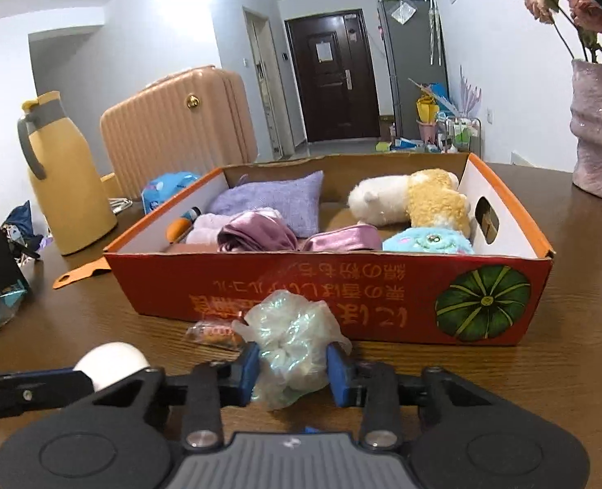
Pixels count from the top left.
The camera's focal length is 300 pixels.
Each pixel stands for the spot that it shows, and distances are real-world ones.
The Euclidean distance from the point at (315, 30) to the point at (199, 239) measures 4.734 m.
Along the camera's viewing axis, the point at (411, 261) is 0.145 m out.
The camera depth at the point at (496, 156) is 1.390 m.
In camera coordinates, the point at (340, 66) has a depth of 3.954 m.
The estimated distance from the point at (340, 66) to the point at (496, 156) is 3.385 m.
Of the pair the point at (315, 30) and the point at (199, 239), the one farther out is the point at (315, 30).
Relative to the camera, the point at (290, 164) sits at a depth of 0.373 m.
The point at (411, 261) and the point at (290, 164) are 0.261 m apart.
